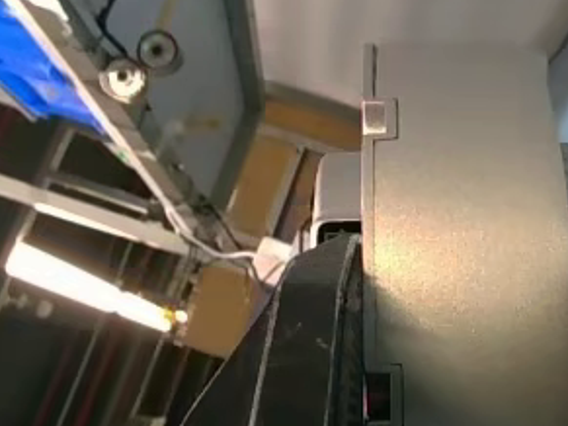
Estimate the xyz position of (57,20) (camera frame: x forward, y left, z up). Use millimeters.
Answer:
(528, 148, 128)

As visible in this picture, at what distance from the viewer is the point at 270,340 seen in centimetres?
7.6

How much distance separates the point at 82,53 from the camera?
1.879 ft

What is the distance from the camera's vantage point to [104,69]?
60.3cm

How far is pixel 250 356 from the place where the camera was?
7.5 cm

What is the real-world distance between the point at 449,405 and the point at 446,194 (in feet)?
0.08

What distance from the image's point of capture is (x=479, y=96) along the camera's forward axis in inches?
3.83

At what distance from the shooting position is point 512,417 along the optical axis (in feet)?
0.29

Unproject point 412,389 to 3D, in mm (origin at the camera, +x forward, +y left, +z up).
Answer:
(89, -15, -20)

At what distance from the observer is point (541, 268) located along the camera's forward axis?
0.288 ft

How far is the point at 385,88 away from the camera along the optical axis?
100 mm

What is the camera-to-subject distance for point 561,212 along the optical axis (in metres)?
0.09

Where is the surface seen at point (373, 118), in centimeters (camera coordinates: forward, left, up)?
(9.9, -1.2, 1.2)
